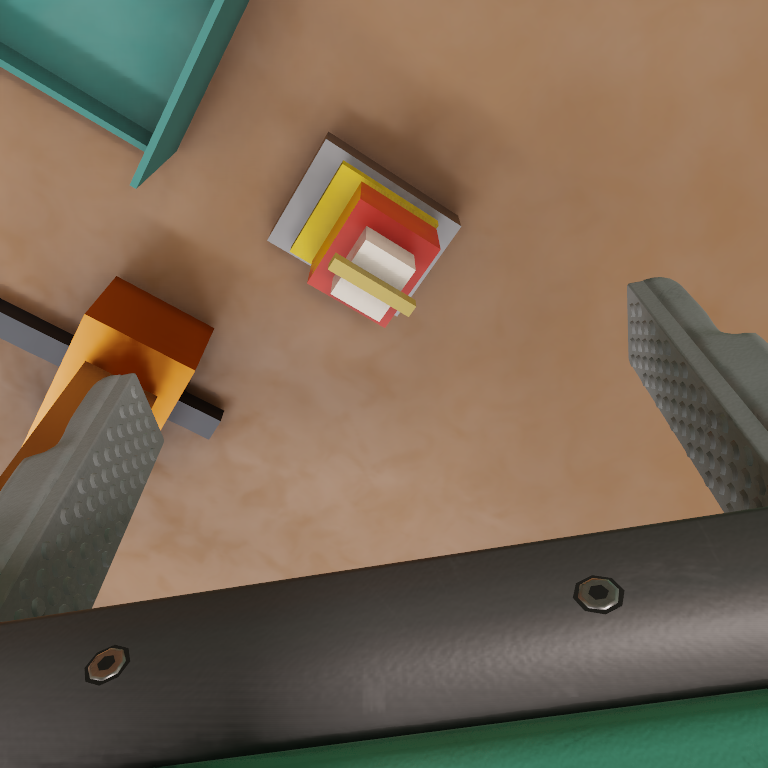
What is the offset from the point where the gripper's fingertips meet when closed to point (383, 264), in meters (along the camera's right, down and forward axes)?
(0.000, -0.049, 0.152)

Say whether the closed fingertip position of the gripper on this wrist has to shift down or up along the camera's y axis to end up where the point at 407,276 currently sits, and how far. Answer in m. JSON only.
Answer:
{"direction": "up", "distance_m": 0.044}

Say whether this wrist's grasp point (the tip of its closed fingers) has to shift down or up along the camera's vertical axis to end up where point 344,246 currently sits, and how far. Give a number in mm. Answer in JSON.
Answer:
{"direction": "up", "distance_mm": 60}

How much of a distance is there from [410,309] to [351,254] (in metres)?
0.037

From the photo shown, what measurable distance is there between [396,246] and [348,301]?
34 millimetres

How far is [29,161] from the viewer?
366 mm

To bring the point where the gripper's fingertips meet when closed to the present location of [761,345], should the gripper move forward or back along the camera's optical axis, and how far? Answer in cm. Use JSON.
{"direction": "back", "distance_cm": 4.2}

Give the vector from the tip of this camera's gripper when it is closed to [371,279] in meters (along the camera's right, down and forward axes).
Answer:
(-0.005, -0.041, 0.148)

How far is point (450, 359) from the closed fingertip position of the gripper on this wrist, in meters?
0.264

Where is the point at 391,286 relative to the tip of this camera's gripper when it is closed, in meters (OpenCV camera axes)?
(0.004, -0.039, 0.156)

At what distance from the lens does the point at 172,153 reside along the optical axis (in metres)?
0.354

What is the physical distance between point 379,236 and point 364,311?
0.035 m

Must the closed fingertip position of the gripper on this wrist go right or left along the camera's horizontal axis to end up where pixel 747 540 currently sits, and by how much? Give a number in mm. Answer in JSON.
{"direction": "right", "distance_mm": 37}

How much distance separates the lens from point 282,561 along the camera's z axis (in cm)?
50.8

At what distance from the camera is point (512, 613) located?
0.229 ft

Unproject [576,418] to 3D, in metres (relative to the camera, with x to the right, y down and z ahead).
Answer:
(0.120, 0.022, 0.448)

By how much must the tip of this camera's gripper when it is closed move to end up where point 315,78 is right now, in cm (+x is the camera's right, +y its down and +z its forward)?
(-3.3, -14.4, 18.2)

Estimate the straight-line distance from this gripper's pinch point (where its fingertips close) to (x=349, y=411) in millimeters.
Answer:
281

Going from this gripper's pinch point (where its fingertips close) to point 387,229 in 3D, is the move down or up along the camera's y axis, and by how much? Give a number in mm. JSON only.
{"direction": "up", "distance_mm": 67}

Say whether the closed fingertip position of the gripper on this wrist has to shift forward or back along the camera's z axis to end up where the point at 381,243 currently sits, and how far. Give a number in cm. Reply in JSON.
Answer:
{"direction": "forward", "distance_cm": 15.4}
